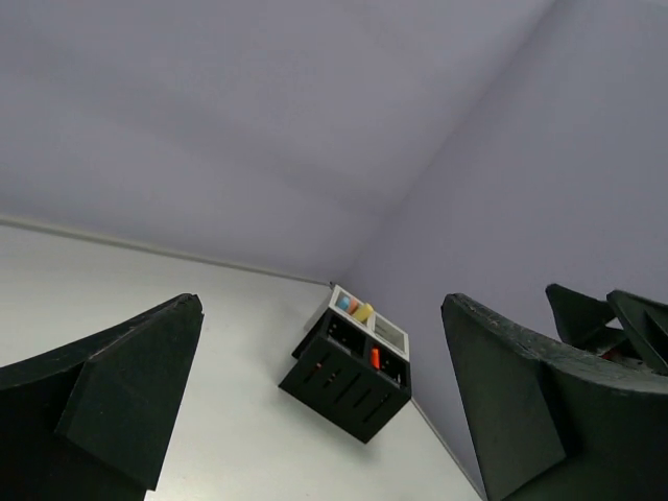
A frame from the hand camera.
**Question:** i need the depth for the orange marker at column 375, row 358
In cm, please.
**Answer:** Roughly 71.8 centimeters.

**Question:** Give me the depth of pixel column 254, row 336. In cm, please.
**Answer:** Approximately 76.2 centimeters.

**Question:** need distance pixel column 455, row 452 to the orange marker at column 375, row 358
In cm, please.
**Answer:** Estimated: 36.1 centimeters.

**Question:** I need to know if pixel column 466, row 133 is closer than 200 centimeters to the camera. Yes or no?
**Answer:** yes

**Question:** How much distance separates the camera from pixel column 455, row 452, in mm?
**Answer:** Pixel column 455, row 452 sits about 890 millimeters away.

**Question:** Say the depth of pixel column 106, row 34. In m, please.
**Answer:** It's roughly 0.558 meters from the lens.

